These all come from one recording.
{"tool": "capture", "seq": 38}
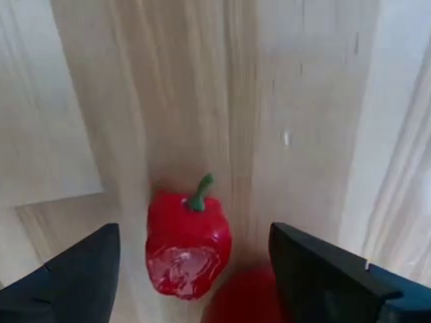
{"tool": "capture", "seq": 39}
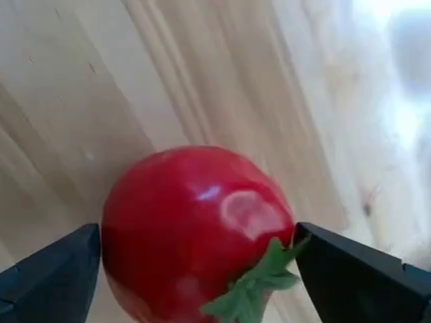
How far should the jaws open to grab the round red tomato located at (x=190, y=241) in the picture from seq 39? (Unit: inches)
2.5
